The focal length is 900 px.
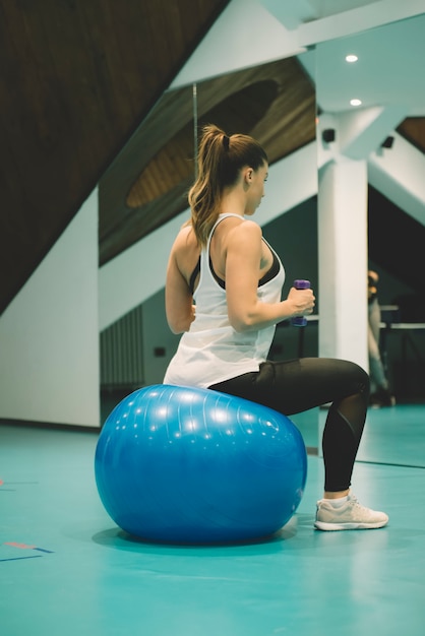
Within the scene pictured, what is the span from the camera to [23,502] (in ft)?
13.6

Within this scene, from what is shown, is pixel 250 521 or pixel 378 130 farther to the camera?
pixel 378 130

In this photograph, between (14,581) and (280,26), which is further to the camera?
(280,26)

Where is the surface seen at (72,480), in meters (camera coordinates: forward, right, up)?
(4.86, -0.75, -0.87)

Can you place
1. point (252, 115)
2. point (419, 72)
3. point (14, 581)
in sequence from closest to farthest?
point (14, 581) < point (419, 72) < point (252, 115)

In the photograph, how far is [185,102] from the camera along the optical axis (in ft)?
22.4

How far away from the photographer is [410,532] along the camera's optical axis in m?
3.35

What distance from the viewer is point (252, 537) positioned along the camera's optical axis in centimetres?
326

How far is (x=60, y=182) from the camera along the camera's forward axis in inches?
297

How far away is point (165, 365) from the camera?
969 centimetres

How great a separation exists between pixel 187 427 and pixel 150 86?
4.51 m

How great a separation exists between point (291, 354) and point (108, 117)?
8.04 ft

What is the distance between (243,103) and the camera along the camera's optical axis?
6383 mm

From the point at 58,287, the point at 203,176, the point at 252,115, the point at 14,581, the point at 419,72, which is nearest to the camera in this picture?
the point at 14,581

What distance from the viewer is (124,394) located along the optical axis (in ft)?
32.3

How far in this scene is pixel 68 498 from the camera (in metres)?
4.26

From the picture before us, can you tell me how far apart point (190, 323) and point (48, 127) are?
14.1ft

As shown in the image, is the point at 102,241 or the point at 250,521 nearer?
the point at 250,521

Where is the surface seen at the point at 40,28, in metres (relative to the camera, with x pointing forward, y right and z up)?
(7.04, -1.35, 2.26)

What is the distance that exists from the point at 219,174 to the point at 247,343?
0.64 metres

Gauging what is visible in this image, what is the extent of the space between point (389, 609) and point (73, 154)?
570 centimetres

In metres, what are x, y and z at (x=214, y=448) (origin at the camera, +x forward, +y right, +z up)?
(3.06, 0.01, -0.44)

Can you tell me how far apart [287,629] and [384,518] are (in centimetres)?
133
